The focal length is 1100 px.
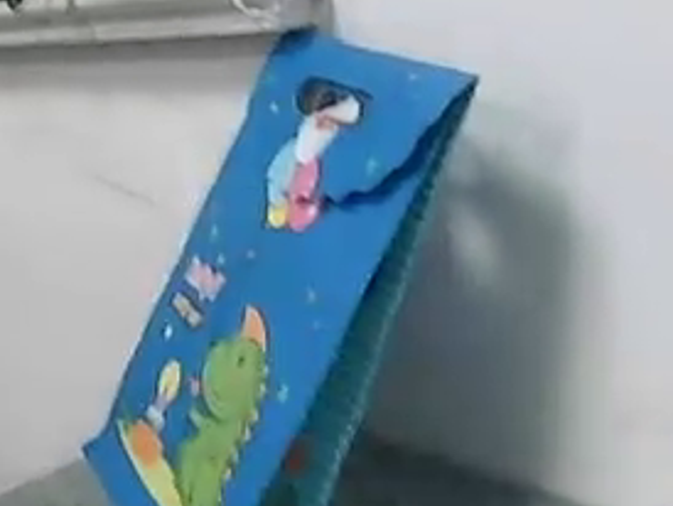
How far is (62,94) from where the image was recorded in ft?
2.679

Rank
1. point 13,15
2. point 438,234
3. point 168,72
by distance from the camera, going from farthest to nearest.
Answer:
1. point 13,15
2. point 168,72
3. point 438,234

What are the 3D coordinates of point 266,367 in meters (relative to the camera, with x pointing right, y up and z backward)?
(-0.032, -0.052, -0.507)

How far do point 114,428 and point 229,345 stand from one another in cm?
11.4

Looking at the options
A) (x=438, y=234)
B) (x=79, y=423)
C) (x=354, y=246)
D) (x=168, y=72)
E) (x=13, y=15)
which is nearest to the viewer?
(x=354, y=246)

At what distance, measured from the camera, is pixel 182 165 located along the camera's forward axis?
722 millimetres

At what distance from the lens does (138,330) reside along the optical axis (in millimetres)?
817

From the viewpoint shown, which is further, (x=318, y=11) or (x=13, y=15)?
(x=13, y=15)

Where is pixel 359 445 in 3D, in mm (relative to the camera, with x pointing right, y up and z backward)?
(13, -112, -636)

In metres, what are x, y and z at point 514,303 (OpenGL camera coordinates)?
(0.088, -0.025, -0.542)

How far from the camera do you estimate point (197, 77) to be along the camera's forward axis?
0.688 meters

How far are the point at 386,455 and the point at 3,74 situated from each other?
458 mm

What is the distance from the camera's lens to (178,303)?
1.991 feet

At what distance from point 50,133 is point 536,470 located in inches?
18.55

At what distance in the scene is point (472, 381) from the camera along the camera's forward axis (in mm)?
576

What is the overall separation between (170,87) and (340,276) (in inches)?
10.93

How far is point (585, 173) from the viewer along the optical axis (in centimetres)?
49.3

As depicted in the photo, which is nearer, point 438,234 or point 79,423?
point 438,234

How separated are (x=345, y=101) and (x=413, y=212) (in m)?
0.082

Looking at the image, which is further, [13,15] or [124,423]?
[13,15]

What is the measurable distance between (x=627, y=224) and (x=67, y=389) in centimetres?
58.0

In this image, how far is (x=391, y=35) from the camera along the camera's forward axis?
563 millimetres

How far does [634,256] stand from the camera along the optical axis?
48.3 cm
